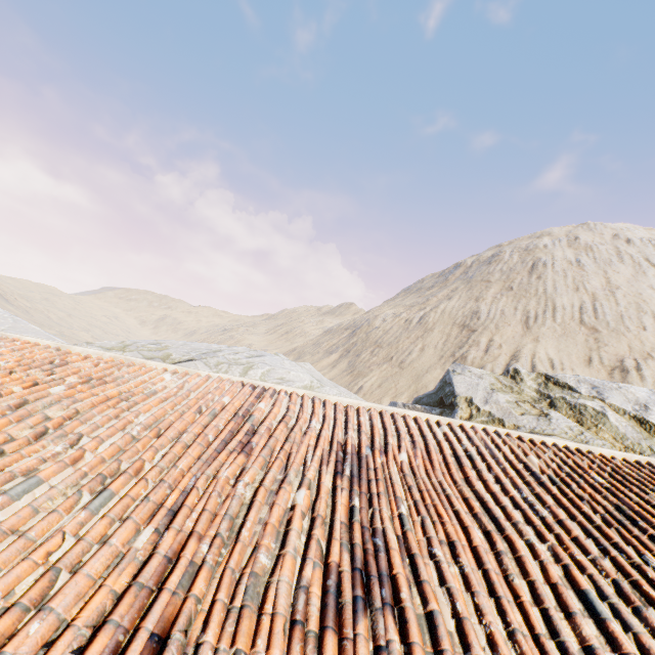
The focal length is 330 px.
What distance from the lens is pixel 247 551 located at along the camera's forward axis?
238 cm

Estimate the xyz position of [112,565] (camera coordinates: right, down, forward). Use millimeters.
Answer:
(-1386, 1531, 2107)

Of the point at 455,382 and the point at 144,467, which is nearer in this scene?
the point at 144,467

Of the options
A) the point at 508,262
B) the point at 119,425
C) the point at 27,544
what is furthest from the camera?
the point at 508,262

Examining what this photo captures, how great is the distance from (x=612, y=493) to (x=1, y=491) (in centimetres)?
630

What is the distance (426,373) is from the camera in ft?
126

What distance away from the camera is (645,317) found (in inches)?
1473

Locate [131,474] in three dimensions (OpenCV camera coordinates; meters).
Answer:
(-1.72, 1.29, 2.87)

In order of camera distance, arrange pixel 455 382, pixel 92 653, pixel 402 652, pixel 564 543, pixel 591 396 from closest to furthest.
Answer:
pixel 92 653, pixel 402 652, pixel 564 543, pixel 591 396, pixel 455 382

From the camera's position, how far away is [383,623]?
6.63 feet

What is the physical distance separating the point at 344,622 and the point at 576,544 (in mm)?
2517

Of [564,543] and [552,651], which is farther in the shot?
[564,543]

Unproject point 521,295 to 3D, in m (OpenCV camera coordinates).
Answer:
(28.46, -4.73, 48.06)

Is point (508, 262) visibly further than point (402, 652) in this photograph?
Yes

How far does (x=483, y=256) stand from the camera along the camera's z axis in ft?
244

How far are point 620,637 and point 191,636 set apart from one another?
2751 millimetres

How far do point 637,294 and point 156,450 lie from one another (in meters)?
57.5

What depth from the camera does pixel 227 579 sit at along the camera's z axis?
2.09 metres

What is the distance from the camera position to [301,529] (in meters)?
2.64

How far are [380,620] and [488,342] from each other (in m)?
42.3

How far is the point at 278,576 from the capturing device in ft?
7.14

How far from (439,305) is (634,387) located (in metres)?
42.5

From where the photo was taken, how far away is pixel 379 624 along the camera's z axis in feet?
6.59
